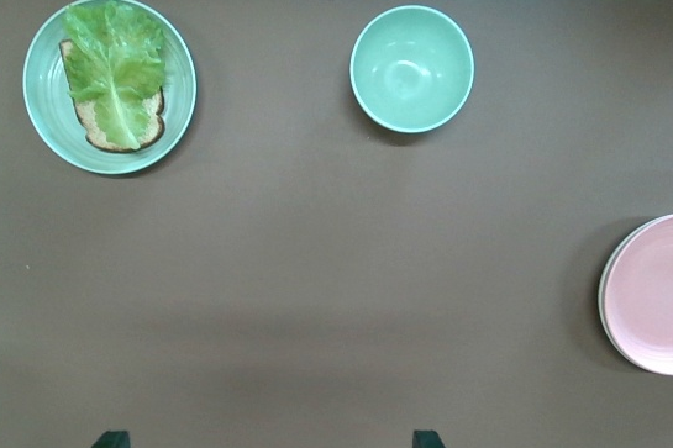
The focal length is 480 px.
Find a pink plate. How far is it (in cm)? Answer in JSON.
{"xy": [655, 291], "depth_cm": 58.0}
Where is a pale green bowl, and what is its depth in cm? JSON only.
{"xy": [411, 68], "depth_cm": 55.3}
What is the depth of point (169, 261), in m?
0.59
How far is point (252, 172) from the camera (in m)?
0.58
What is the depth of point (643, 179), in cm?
57.7
